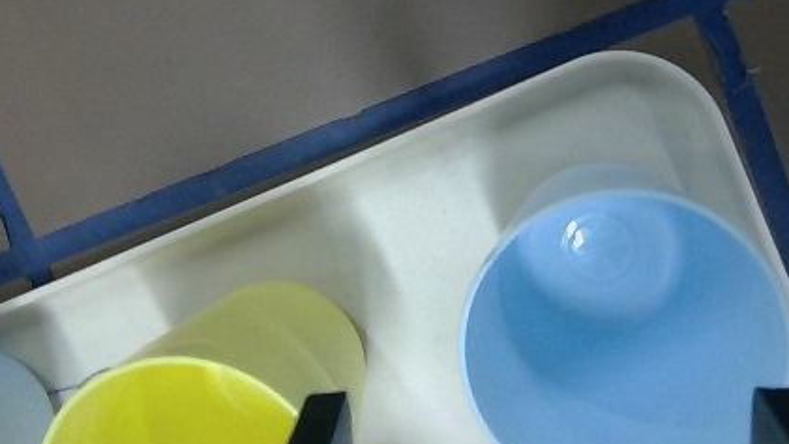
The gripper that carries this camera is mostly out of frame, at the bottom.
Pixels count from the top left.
Question: How far forward is the cup at 628,319, measured from the fingertips along where the gripper points?
Answer: 11.8 cm or so.

Question: fingers to the tray at 390,229 how far
Answer: That's about 13.1 cm.

Question: Where is the cup at 628,319 left-right relative to the gripper fingers, and how far?
Answer: I'd say 3.4 cm to the right.

